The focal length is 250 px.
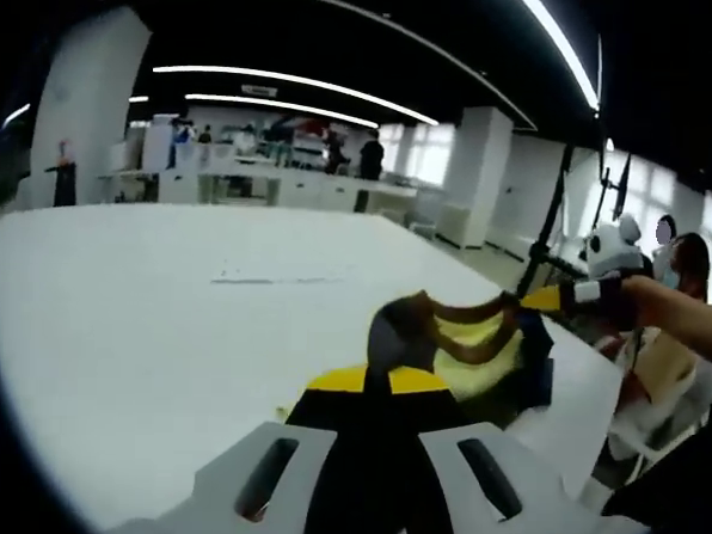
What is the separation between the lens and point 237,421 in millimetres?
201

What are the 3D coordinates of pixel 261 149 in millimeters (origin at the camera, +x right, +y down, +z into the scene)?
(-2214, -2628, 5070)

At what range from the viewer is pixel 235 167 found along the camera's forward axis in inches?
81.30

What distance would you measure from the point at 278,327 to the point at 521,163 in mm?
5341

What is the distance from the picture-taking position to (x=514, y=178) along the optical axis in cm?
409.3

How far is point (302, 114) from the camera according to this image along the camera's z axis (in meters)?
5.34

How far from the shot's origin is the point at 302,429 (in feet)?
0.21

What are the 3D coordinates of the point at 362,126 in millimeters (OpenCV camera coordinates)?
(117, -3585, 5770)

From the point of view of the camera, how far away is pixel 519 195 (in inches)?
158.41

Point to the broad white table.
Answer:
(137, 324)

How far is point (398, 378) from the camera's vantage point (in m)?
0.10

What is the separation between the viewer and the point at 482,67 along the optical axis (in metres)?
2.34

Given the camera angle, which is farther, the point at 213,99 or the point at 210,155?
the point at 213,99

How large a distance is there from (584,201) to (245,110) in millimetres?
7444

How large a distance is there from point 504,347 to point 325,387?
0.19m

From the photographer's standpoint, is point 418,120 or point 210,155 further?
point 418,120

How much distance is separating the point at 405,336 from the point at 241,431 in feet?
0.64

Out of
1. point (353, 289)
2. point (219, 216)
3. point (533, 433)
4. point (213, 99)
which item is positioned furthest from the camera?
point (213, 99)
